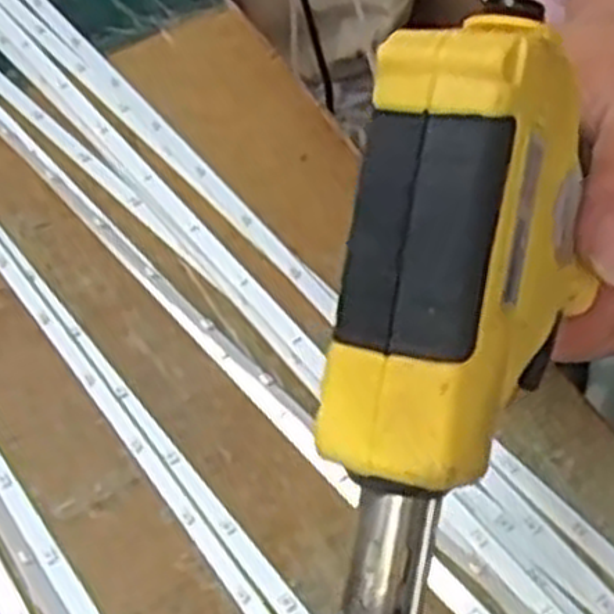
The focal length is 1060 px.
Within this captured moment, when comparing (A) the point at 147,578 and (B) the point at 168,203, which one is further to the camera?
(B) the point at 168,203

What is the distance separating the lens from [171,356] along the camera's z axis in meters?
0.304

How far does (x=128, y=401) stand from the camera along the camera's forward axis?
0.965 ft

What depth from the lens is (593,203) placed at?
224 millimetres

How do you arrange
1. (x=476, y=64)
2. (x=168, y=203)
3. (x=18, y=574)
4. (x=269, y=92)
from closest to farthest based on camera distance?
(x=476, y=64)
(x=18, y=574)
(x=168, y=203)
(x=269, y=92)

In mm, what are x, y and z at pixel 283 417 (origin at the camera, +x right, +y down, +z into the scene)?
(-6, 30, 292)

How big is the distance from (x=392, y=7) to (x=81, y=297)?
0.547m

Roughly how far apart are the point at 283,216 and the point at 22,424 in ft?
0.337

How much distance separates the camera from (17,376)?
0.297 m

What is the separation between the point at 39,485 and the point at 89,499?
0.014m

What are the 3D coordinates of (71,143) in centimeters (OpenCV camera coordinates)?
(-7.6, -5.3, 34.5)

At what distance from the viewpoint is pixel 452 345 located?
0.181 m

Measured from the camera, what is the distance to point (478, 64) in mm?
181

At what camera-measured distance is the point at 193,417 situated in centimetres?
29.3

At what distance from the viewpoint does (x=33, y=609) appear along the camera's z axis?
0.261 metres

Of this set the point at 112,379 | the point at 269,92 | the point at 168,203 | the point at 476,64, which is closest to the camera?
the point at 476,64

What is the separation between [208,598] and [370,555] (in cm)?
8.5

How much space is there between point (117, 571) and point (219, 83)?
17.4cm

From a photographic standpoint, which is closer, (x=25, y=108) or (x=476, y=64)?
(x=476, y=64)

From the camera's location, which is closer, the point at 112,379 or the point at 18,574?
the point at 18,574

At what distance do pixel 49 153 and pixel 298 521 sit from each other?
0.148m

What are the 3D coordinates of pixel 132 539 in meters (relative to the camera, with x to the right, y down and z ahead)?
(-0.044, 0.059, 0.273)

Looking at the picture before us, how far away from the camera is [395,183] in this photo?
18.6cm
